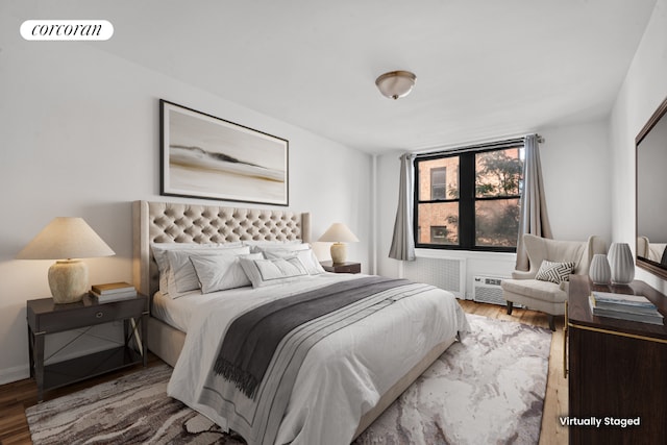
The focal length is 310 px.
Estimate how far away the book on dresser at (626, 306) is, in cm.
144.2
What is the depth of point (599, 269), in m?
2.240
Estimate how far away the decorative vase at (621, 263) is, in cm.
216.8
